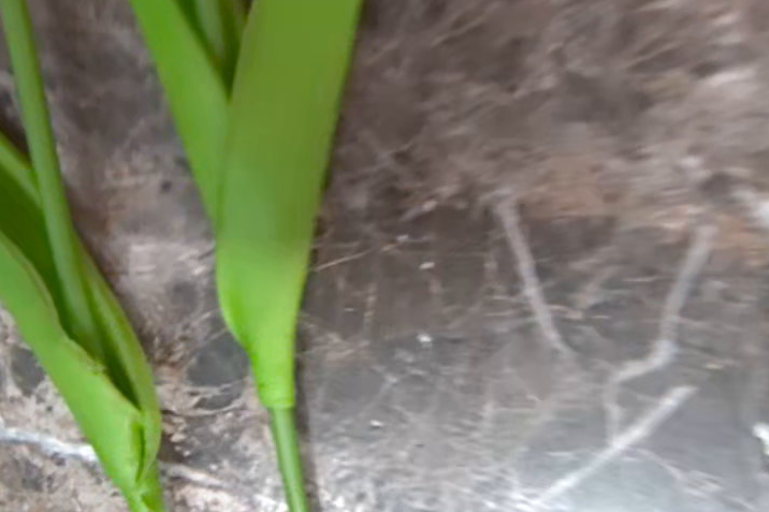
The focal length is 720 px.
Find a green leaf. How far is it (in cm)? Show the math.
Position in the image: (292, 54)
Edge pixels: (235, 76), (340, 95)
Span in pixels = √((340 - 235)² + (95 - 76)²) = 107 px
Physical span ≈ 1.9 cm
Depth = focal length · physical span / span in pixels = 720 · 1.9 / 107 = 12.8 cm
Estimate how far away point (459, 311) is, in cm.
16.0
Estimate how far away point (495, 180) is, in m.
0.155
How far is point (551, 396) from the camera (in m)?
0.164
